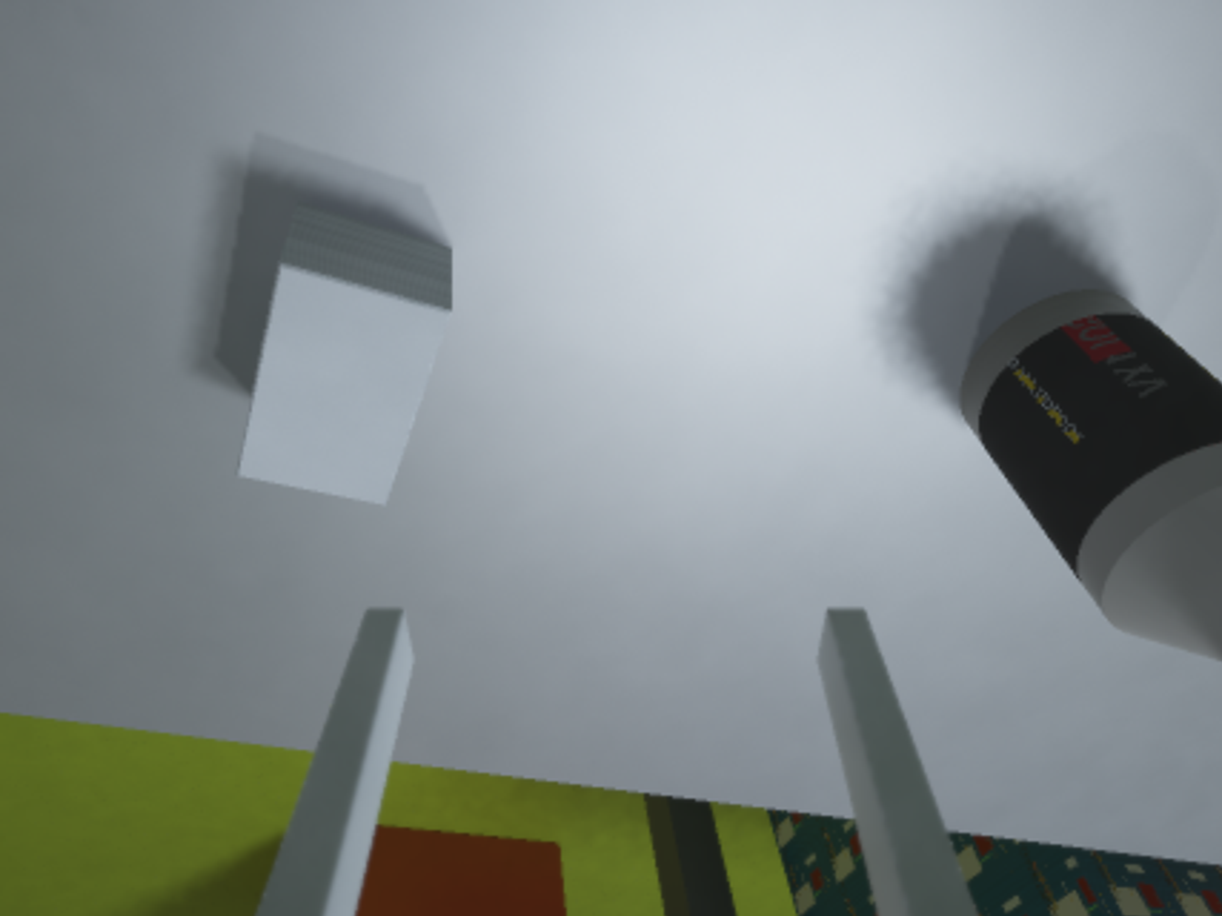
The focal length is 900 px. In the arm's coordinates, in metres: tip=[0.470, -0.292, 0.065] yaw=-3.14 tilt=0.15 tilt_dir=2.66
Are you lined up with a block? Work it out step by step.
Block: pixel (344, 356)
Spot straight below the gripper: (534, 174)
Offset right in the picture ≈ -0.052 m
Offset up in the picture ≈ -0.030 m
Picture right, in the arm's axes = (cos(yaw), sin(yaw)) = (cos(-3.14), sin(-3.14)) = (-1.000, -0.002)
Picture up, in the arm's axes = (-sin(yaw), cos(yaw)) = (0.002, -1.000)
Move = offset right × picture right + offset up × picture up = -0.052 × (-1.000, -0.002) + (-0.030) × (0.002, -1.000) = (0.052, 0.030) m
Goal = tip + move = (0.470, -0.292) + (0.052, 0.030) = (0.522, -0.262) m
Length of the move = √(0.052² + 0.030²) = 0.060 m
Lined up (within 0.02 m)? 0.060 ≥ 0.02, so no
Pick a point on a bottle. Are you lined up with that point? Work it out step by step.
Bottle: pixel (1174, 502)
Spot straight below the gripper: (534, 174)
Offset right in the picture ≈ 0.151 m
Offset up in the picture ≈ -0.057 m
Picture right, in the arm's axes = (cos(yaw), sin(yaw)) = (cos(-3.14), sin(-3.14)) = (-1.000, -0.002)
Picture up, in the arm's axes = (-sin(yaw), cos(yaw)) = (0.002, -1.000)
Move = offset right × picture right + offset up × picture up = 0.151 × (-1.000, -0.002) + (-0.057) × (0.002, -1.000) = (-0.151, 0.057) m
Goal = tip + move = (0.470, -0.292) + (-0.151, 0.057) = (0.319, -0.235) m
Length of the move = √((-0.151)² + 0.057²) = 0.161 m
Lined up (within 0.02 m)? 0.161 ≥ 0.02, so no
